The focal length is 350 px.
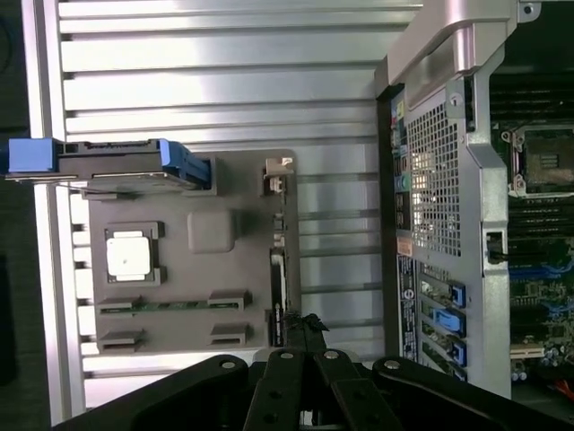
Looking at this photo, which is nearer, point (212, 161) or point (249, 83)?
point (212, 161)

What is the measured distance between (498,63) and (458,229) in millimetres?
111

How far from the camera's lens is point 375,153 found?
37.9 cm

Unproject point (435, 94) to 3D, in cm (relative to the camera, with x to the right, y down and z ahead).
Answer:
(11.4, -9.5, 26.8)

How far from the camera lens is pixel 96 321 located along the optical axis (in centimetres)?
36.9

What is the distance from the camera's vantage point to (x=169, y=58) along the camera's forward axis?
372 mm

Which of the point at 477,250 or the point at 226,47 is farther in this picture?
the point at 226,47

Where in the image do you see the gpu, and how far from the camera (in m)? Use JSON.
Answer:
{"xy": [276, 274], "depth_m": 0.299}

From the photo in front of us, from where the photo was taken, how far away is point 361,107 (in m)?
0.377

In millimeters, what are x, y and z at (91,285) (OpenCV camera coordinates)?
(-210, 71, 376)

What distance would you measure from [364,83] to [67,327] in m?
0.412

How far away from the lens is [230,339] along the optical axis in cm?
35.8

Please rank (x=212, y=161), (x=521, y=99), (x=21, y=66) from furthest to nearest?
(x=21, y=66)
(x=521, y=99)
(x=212, y=161)

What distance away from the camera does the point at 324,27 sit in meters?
0.373

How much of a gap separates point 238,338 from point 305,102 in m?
0.256

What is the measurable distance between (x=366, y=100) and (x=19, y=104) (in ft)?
4.548

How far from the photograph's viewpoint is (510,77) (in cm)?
36.0

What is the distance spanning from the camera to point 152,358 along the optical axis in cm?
38.2
